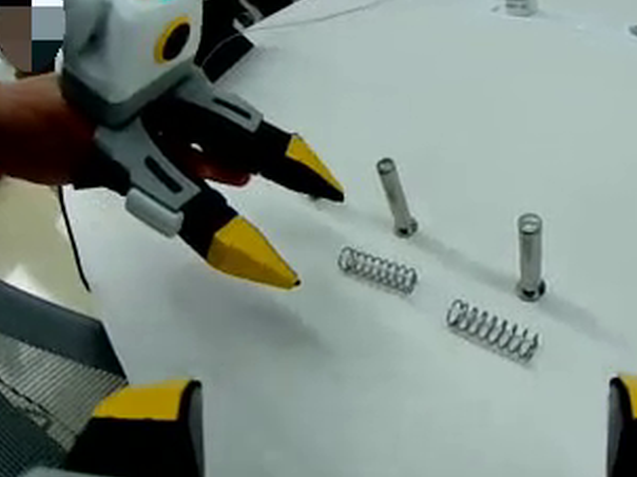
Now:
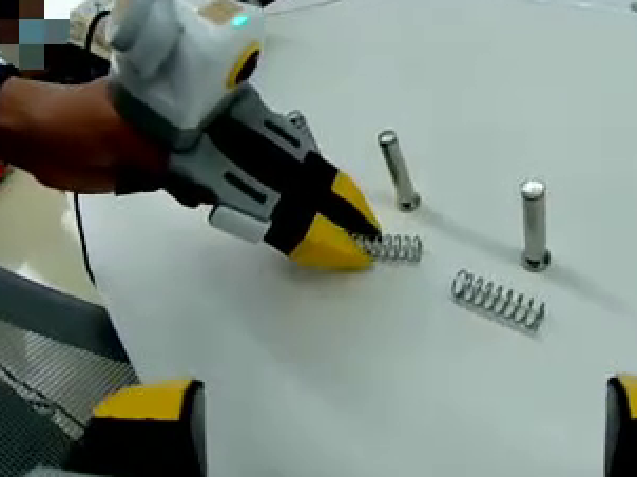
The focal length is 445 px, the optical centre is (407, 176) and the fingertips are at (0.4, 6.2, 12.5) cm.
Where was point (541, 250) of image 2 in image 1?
[536, 280]
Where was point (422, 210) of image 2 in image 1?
[419, 236]
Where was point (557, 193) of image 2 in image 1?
[554, 222]
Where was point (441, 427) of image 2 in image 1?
[436, 451]
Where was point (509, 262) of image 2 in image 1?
[504, 292]
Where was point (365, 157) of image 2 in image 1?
[363, 180]
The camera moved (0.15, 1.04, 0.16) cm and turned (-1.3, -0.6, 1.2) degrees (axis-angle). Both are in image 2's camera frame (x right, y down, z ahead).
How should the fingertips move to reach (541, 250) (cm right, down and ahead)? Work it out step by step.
In image 1: (536, 280)
Lens distortion: too large to triangulate
Estimated depth ≈ 22.9 cm
Right of the camera ≈ 7.2 cm
Down from the camera ≈ 3.9 cm
Offset = (right, down, depth) − fingertips = (7.2, 3.9, 22.9) − (0.4, 6.2, 12.5) = (6.8, -2.3, 10.4) cm
Between the fingers? no
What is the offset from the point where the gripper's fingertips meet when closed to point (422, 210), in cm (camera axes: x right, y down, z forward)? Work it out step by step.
In image 1: (419, 236)
Lens distortion: too large to triangulate
Estimated depth ≈ 29.5 cm
Right of the camera = (x − centre x) × depth / focal length = (422 − 407) × 29.5 / 445 = 1.0 cm
Down from the camera = (y − centre y) × depth / focal length = (210 − 176) × 29.5 / 445 = 2.3 cm
Offset = (right, down, depth) − fingertips = (1.0, 2.3, 29.5) − (0.4, 6.2, 12.5) = (0.6, -3.9, 17.0) cm
Between the fingers? no
